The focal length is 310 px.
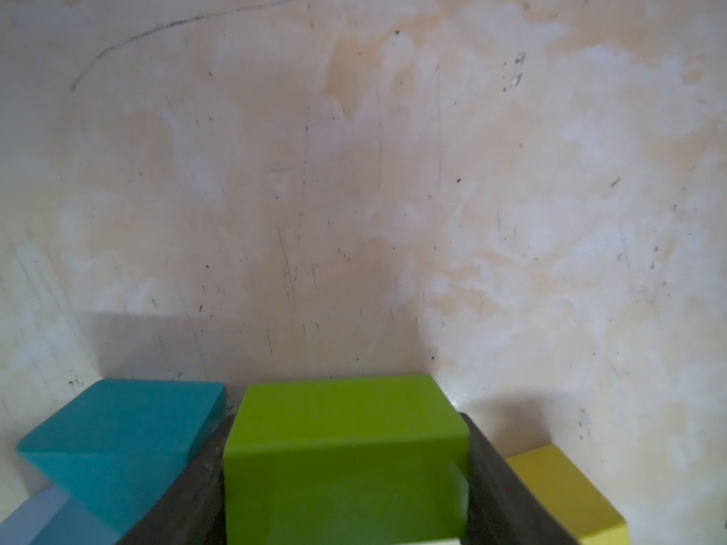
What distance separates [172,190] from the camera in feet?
0.28

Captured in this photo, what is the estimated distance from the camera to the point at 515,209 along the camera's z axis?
0.10 meters

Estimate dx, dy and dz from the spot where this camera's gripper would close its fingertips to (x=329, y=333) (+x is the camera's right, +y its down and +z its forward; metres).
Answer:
(-0.005, -0.028, 0.005)

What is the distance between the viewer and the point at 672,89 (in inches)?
3.99

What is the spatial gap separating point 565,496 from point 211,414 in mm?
113

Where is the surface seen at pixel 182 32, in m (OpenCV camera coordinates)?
(-0.051, -0.063, 0.079)

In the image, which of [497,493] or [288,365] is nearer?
[497,493]

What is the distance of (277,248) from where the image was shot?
9.4 cm

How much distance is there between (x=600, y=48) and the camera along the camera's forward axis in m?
0.10

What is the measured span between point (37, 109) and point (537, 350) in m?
0.17

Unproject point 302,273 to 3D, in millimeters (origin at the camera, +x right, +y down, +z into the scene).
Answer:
(-20, 0, 97)

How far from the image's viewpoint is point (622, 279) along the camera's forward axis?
0.11 m

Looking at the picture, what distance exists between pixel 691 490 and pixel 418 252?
5.82 inches

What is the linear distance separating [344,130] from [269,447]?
83 mm

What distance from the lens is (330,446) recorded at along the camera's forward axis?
0.248 feet

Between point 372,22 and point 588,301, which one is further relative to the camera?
point 588,301

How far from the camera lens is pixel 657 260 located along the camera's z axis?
0.11 meters

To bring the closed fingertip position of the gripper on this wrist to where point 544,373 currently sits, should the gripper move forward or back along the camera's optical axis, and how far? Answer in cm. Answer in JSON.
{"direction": "forward", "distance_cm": 1.9}

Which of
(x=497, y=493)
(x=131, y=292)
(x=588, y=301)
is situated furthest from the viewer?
(x=588, y=301)

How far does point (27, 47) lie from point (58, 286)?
63 mm

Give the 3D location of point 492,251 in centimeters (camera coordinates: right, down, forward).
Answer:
(4.2, -0.7, 10.4)

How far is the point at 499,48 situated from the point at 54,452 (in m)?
0.16

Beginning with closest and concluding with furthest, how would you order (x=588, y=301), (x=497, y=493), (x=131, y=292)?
(x=497, y=493) < (x=131, y=292) < (x=588, y=301)

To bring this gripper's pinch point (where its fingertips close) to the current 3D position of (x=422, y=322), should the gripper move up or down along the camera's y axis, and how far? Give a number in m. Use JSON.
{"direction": "up", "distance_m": 0.031}

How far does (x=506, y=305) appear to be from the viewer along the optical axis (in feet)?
0.35

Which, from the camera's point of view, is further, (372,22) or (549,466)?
(549,466)

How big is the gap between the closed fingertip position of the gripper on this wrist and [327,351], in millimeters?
24
